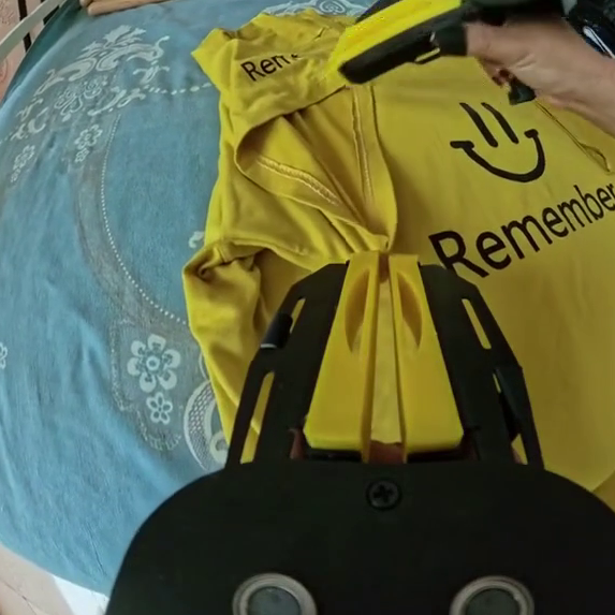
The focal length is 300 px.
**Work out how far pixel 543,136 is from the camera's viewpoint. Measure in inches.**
Its depth is about 10.5in.

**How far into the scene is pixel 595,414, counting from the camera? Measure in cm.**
About 17.9cm from the camera.

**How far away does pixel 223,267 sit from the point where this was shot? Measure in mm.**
226mm.

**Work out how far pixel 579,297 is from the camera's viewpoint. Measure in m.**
0.209m.

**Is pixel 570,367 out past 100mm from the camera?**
yes

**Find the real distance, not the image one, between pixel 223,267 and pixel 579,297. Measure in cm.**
Around 32.0cm.

